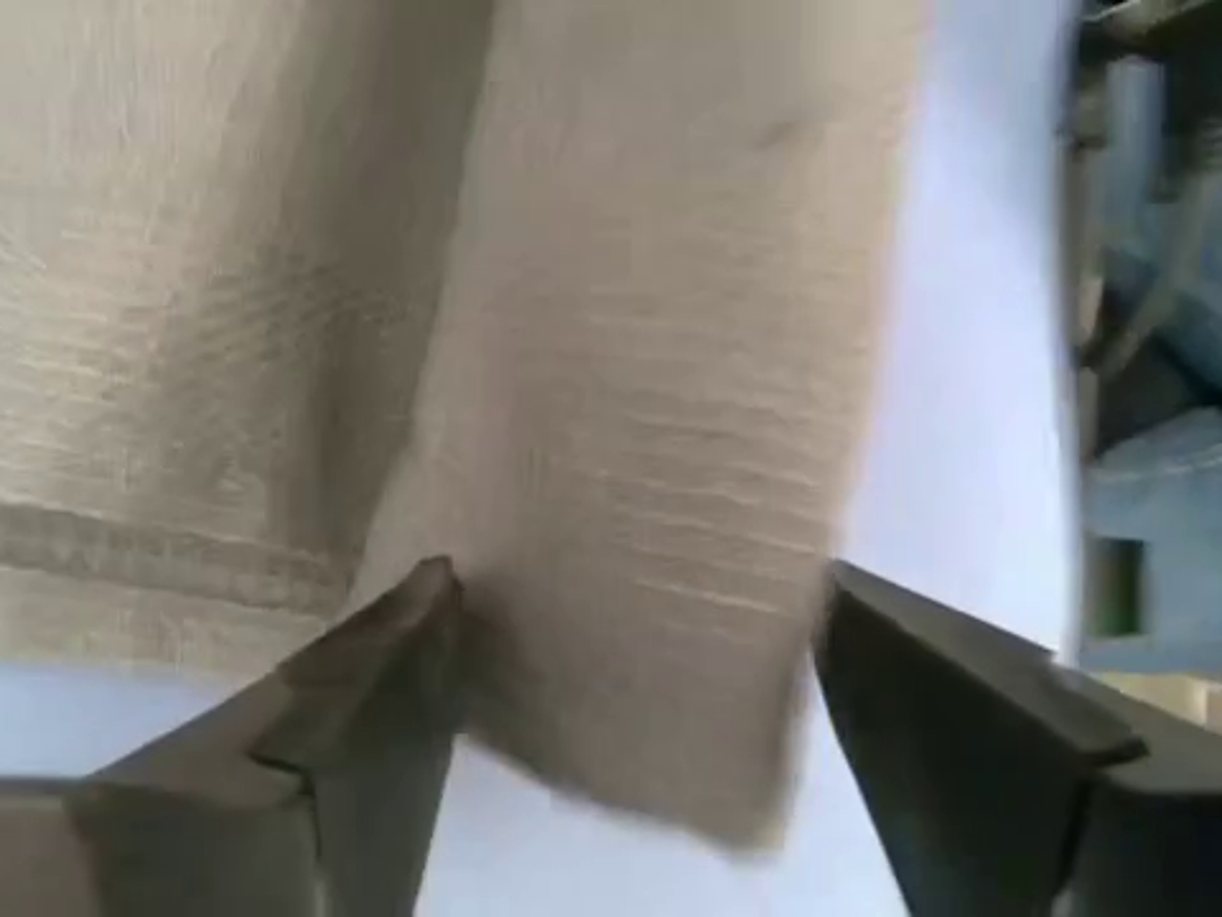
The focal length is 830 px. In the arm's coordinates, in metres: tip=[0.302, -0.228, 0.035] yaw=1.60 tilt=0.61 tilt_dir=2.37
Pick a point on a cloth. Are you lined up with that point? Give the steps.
Cloth: pixel (263, 296)
Going straight down, the gripper lands at: (633, 611)
Offset right in the image ≈ -0.044 m
Offset up in the image ≈ 0.045 m
Image right, in the arm's axes = (cos(yaw), sin(yaw)) = (cos(1.60), sin(1.60)) = (-0.029, 1.000)
Image up, in the arm's axes = (-sin(yaw), cos(yaw)) = (-1.000, -0.029)
Move = offset right × image right + offset up × image up = -0.044 × (-0.029, 1.000) + 0.045 × (-1.000, -0.029) = (-0.044, -0.045) m
Target = tip + move = (0.302, -0.228) + (-0.044, -0.045) = (0.258, -0.273) m
Distance to move = √((-0.044)² + (-0.045)²) = 0.063 m
Lined up (within 0.02 m)? 0.063 ≥ 0.02, so no
